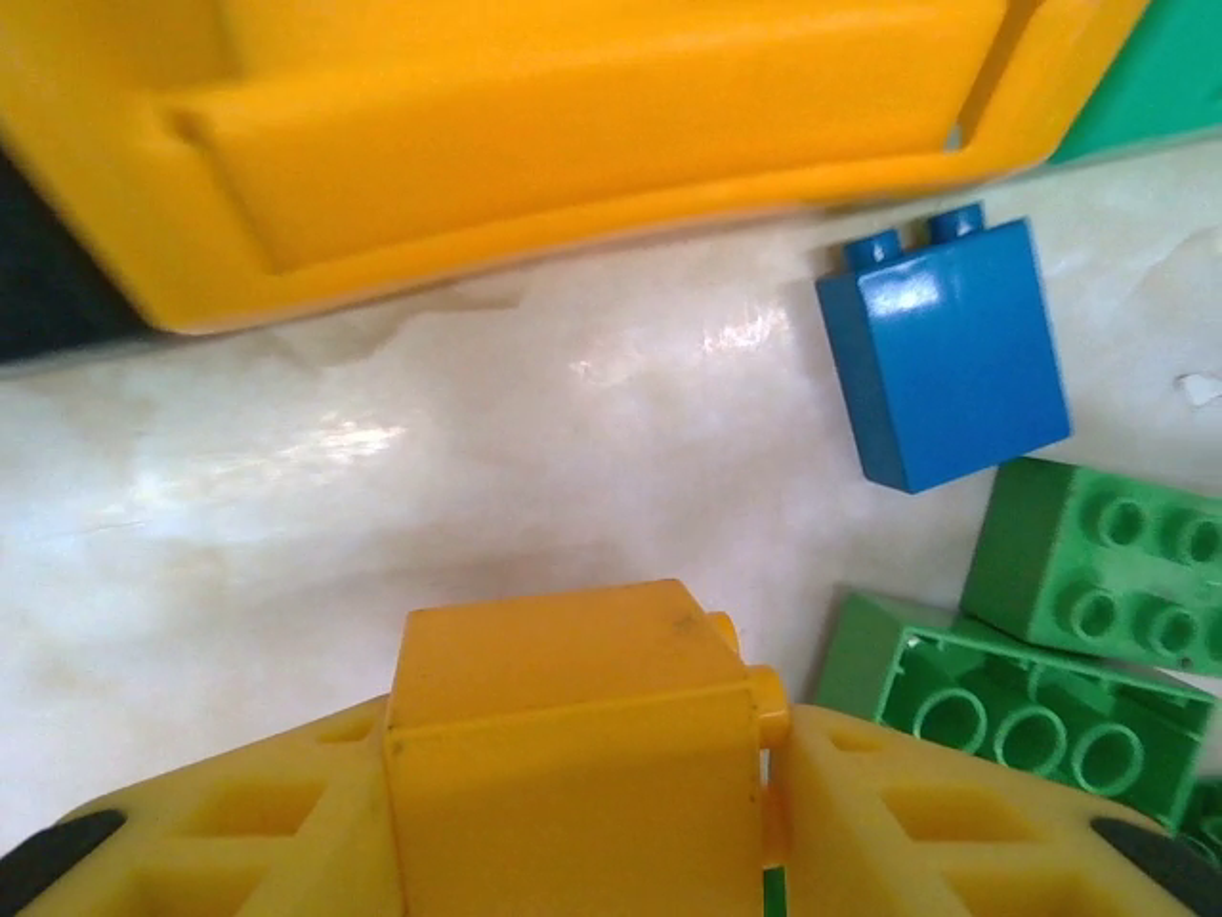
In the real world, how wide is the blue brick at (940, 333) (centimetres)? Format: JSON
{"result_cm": 3.4}
